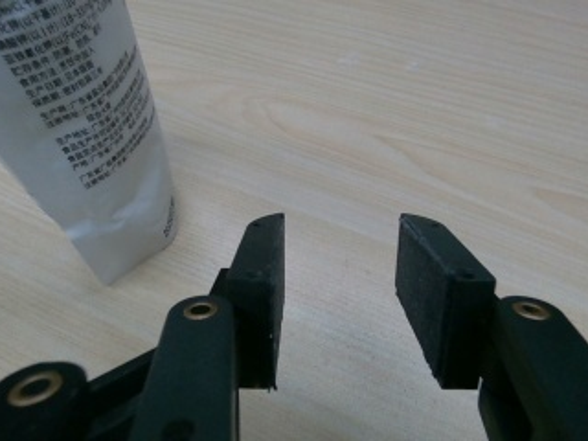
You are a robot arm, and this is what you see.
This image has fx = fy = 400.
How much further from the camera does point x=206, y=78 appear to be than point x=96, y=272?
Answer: 10.1 cm
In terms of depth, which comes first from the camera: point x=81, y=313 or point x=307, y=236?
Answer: Point x=81, y=313
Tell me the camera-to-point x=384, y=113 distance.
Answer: 23.6 cm
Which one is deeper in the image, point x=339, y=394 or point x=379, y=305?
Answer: Point x=379, y=305
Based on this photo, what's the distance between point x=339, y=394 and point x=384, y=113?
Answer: 16.3 cm
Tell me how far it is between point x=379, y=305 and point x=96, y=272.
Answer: 11.1 cm
